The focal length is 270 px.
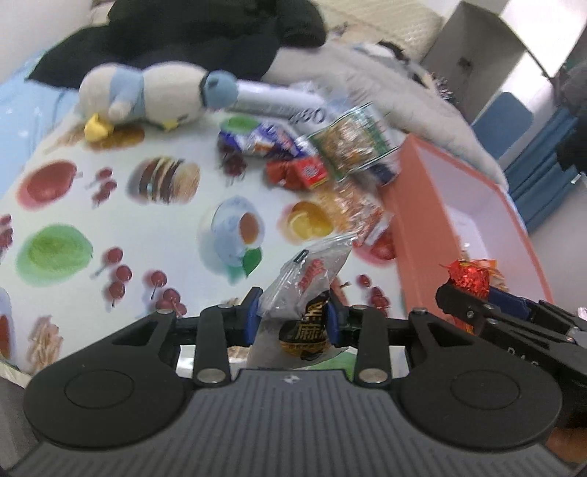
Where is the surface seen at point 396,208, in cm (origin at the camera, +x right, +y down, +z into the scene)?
(17.7, -3.8, 44.8)

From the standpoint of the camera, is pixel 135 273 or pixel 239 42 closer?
pixel 135 273

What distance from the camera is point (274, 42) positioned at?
592mm

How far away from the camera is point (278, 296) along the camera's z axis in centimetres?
12.6

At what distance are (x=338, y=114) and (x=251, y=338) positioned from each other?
0.47 m

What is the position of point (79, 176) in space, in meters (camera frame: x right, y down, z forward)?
(-0.300, -0.076, 0.295)

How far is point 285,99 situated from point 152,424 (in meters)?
0.56

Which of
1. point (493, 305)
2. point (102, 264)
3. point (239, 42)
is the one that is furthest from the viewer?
point (239, 42)

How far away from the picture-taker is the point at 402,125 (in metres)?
0.73

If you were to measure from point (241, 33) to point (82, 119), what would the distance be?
1.383 feet

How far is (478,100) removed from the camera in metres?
1.52

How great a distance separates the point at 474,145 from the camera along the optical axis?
818mm

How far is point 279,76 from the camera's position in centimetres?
59.4

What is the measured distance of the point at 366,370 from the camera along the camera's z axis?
0.204ft

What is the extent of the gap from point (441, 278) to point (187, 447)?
342 mm

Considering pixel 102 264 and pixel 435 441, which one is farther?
pixel 102 264

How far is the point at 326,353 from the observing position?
13.4 centimetres

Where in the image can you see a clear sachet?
[306, 290]
